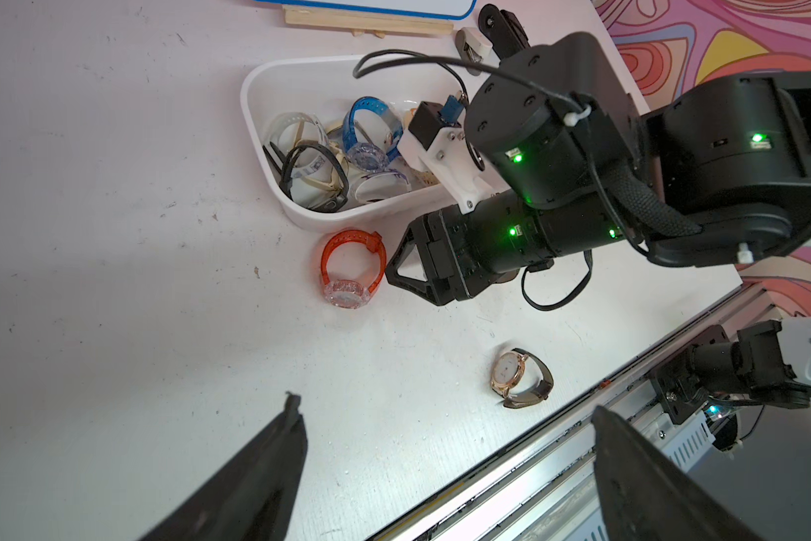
Distance the end effector must still advance to come level with the white-faced watch in m? Number only. 0.199
sideways move needed to align with the white-faced watch in m? Number only. Use signs: + is right. 0.070
